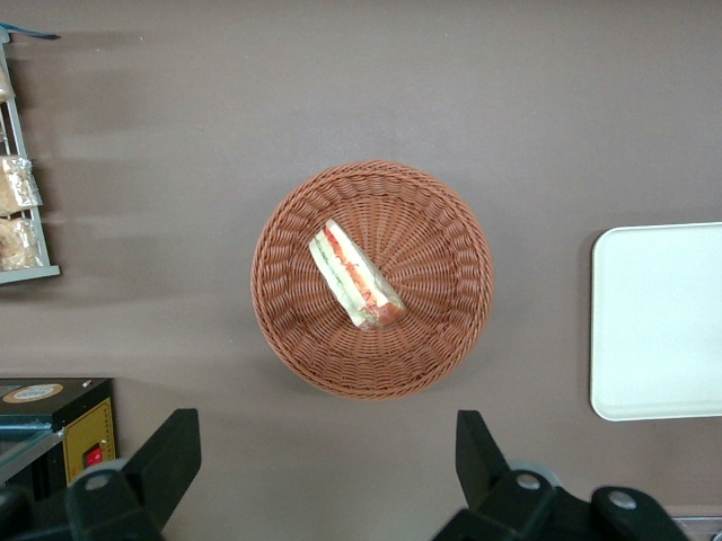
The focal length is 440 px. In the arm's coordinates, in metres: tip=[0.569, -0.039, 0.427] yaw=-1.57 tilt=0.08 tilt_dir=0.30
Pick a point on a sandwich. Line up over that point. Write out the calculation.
Sandwich: pixel (364, 293)
Where the gripper would land: (357, 298)
Offset right in the picture ≈ 0.008 m
Offset up in the picture ≈ 0.005 m
Picture right, in the arm's axes = (cos(yaw), sin(yaw)) = (cos(-1.57), sin(-1.57)) = (0.001, -1.000)
Picture up, in the arm's axes = (-sin(yaw), cos(yaw)) = (1.000, 0.001)
Move = offset right · picture right + offset up · picture up = 0.008 · (0.001, -1.000) + 0.005 · (1.000, 0.001) = (0.005, -0.008) m
Target = tip + move = (0.569, -0.039) + (0.005, -0.008) = (0.574, -0.047) m
Distance to move = √(0.005² + (-0.008)²) = 0.009 m
Lined up before moving (within 0.02 m)? 0.009 < 0.02, so yes
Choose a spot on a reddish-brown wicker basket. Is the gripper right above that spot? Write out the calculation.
Reddish-brown wicker basket: pixel (414, 228)
Where the gripper would land: (357, 298)
Offset right in the picture ≈ 0.070 m
Offset up in the picture ≈ 0.076 m
Picture right, in the arm's axes = (cos(yaw), sin(yaw)) = (cos(-1.57), sin(-1.57)) = (0.001, -1.000)
Picture up, in the arm's axes = (-sin(yaw), cos(yaw)) = (1.000, 0.001)
Move = offset right · picture right + offset up · picture up = 0.070 · (0.001, -1.000) + 0.076 · (1.000, 0.001) = (0.076, -0.070) m
Target = tip + move = (0.569, -0.039) + (0.076, -0.070) = (0.645, -0.109) m
Distance to move = √(0.076² + (-0.070)²) = 0.103 m
Lined up (within 0.02 m)? 0.103 ≥ 0.02, so no
